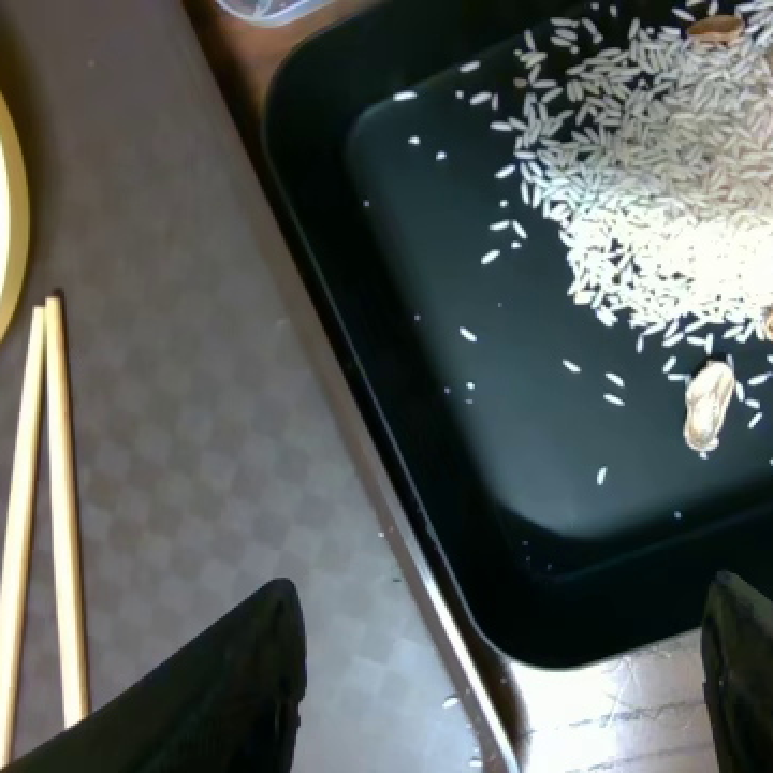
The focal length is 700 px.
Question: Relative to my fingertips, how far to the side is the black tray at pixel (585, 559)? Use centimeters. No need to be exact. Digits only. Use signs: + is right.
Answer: +3

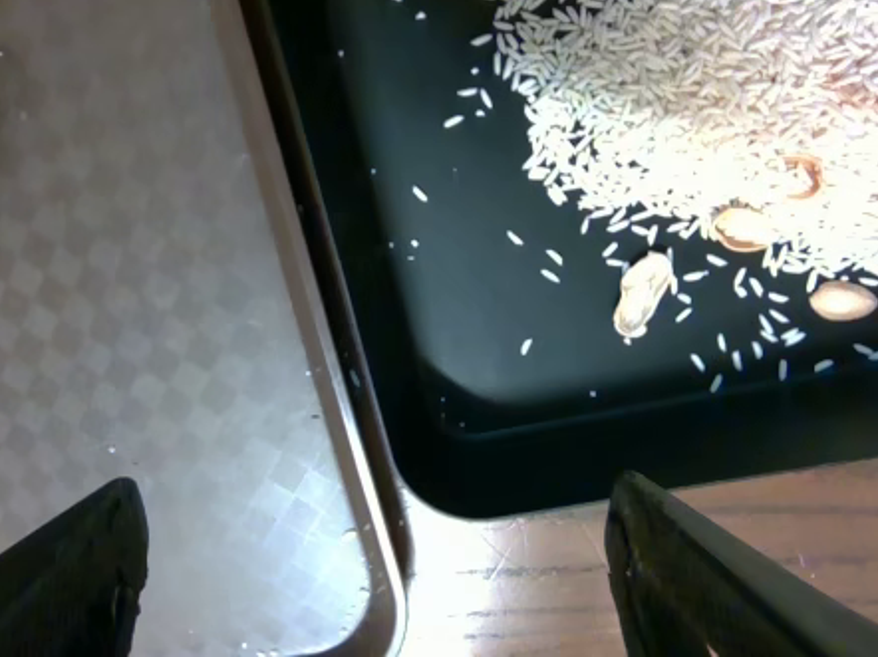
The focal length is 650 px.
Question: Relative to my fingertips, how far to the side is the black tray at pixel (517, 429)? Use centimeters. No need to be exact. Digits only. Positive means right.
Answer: +5

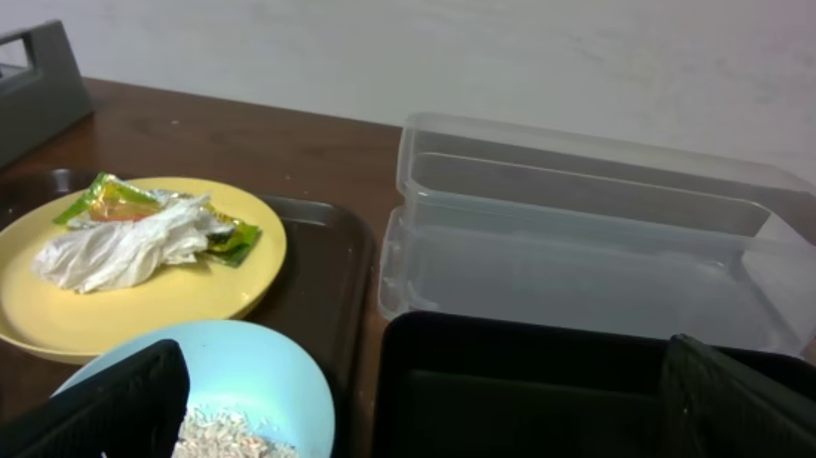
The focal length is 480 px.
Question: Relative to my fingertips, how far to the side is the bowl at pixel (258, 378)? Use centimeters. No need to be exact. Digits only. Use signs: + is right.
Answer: -8

